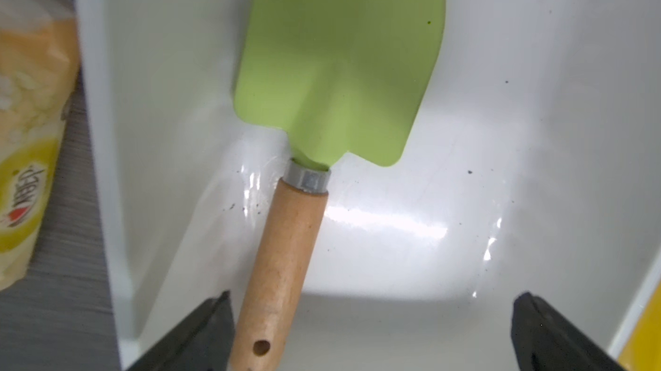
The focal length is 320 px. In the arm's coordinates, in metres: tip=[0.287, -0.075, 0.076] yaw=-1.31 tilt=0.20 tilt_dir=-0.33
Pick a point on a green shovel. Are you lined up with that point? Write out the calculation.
Green shovel: at (343, 28)
Where the gripper would land: (350, 211)
Error right in the image ≈ -0.003 m
Error up in the image ≈ 0.079 m
Image right, in the arm's axes = (cos(yaw), sin(yaw)) = (cos(-1.31), sin(-1.31)) = (0.258, -0.966)
Image up, in the arm's axes = (-sin(yaw), cos(yaw)) = (0.966, 0.258)
Move = error right × image right + error up × image up = -0.003 × (0.258, -0.966) + 0.079 × (0.966, 0.258) = (0.076, 0.023) m
New position = tip + move = (0.287, -0.075) + (0.076, 0.023) = (0.363, -0.052) m
Distance to move = √(0.076² + 0.023²) = 0.079 m
Lined up (within 0.02 m)? 0.079 ≥ 0.02, so no
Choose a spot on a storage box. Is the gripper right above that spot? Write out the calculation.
Storage box: at (592, 63)
Where the gripper would land: (350, 211)
Error right in the image ≈ 0.101 m
Error up in the image ≈ 0.066 m
Image right, in the arm's axes = (cos(yaw), sin(yaw)) = (cos(-1.31), sin(-1.31)) = (0.258, -0.966)
Image up, in the arm's axes = (-sin(yaw), cos(yaw)) = (0.966, 0.258)
Move = error right × image right + error up × image up = 0.101 × (0.258, -0.966) + 0.066 × (0.966, 0.258) = (0.090, -0.081) m
New position = tip + move = (0.287, -0.075) + (0.090, -0.081) = (0.377, -0.156) m
Distance to move = √(0.090² + (-0.081)²) = 0.121 m
Lined up (within 0.02 m)? 0.121 ≥ 0.02, so no
